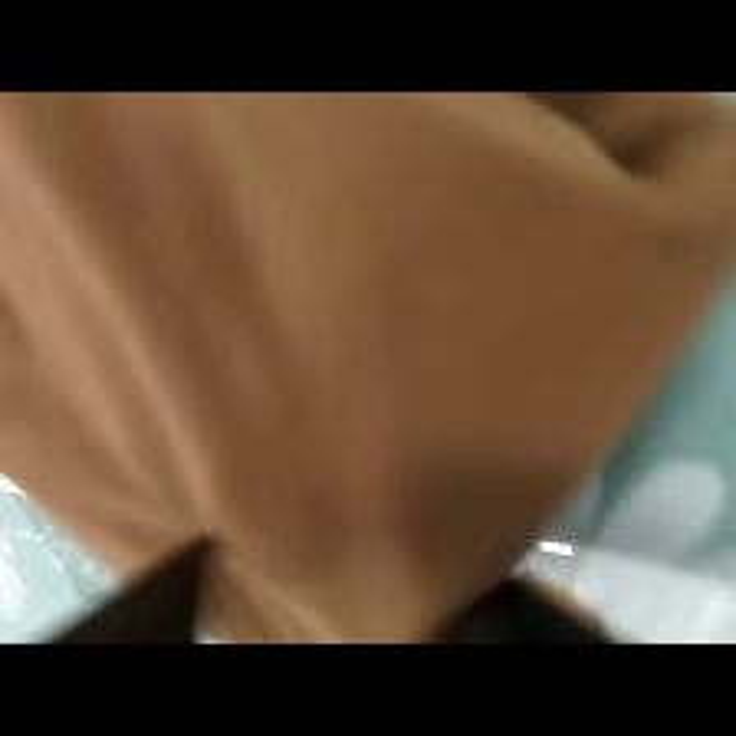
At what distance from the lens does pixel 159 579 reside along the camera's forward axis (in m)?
0.160

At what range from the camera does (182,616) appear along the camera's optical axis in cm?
16.0

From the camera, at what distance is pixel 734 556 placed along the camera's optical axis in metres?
0.130

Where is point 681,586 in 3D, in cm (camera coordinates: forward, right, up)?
(13.9, 6.7, -3.3)

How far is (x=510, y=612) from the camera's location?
146 mm

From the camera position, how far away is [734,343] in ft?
0.375

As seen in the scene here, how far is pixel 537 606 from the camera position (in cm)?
14.6

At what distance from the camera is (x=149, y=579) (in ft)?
0.528

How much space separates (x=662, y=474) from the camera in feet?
0.431

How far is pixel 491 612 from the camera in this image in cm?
15.1
